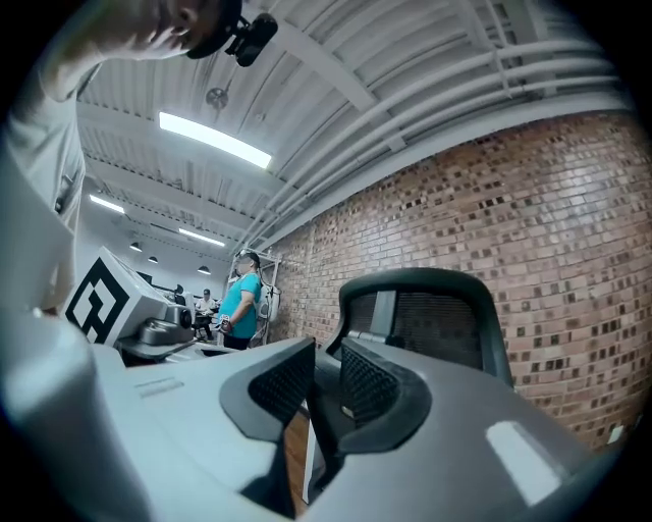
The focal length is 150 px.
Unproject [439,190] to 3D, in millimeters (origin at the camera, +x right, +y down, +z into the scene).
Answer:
(793, -512, 898)

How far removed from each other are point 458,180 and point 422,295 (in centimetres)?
114.0

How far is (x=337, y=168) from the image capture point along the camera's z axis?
5.216ft

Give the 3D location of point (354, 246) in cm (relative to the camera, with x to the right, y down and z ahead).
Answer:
(23.6, -14.4, 137.6)

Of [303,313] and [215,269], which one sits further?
[215,269]

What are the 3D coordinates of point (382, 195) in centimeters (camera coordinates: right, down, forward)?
(49.2, -60.3, 128.4)

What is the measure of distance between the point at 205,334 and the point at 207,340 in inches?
8.33

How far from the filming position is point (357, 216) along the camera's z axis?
145.8 centimetres

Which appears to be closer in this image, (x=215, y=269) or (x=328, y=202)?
(x=328, y=202)

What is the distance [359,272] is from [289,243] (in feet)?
5.034

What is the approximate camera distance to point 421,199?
994 mm

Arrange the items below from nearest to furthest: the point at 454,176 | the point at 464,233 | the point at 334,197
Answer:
the point at 464,233 < the point at 454,176 < the point at 334,197

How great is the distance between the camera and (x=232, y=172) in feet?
5.644

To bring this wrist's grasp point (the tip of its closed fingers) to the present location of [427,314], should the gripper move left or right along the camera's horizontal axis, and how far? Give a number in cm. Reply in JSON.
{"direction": "right", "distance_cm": 14.4}

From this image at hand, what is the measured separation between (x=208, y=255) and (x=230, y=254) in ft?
2.523

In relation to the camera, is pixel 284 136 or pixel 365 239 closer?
pixel 365 239

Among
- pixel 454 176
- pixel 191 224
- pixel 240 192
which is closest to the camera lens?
pixel 454 176

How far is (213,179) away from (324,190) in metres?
1.969

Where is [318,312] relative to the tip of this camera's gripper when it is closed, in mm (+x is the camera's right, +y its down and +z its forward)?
(-87, 442, 1367)

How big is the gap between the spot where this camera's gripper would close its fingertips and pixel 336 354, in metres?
0.226

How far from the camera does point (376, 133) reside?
1.022 metres

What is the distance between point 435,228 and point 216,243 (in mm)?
4176

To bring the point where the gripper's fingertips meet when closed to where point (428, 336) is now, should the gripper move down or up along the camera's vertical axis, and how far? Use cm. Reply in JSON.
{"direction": "down", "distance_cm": 4.7}

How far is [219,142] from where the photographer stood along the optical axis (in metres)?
1.010

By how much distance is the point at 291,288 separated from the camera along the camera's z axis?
6.540ft

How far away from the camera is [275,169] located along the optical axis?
1.983m

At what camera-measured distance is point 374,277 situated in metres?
0.252
